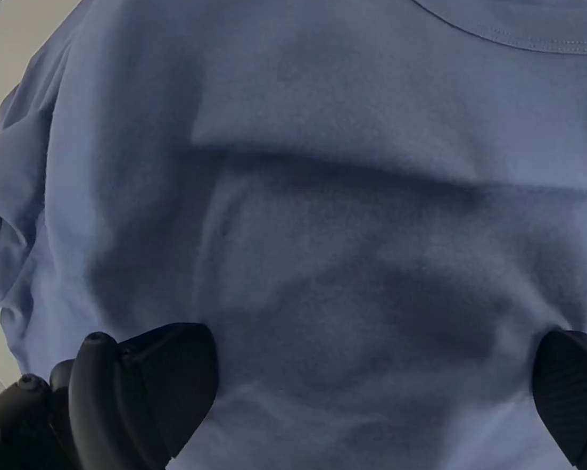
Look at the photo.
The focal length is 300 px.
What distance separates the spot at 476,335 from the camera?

Approximately 3.1 inches

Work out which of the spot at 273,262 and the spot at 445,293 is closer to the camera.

The spot at 445,293

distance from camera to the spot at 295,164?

Approximately 3.6 inches

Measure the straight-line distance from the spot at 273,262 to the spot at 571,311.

Approximately 4.0 inches

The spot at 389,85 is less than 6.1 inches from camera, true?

Yes

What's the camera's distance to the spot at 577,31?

Approximately 2.3 inches

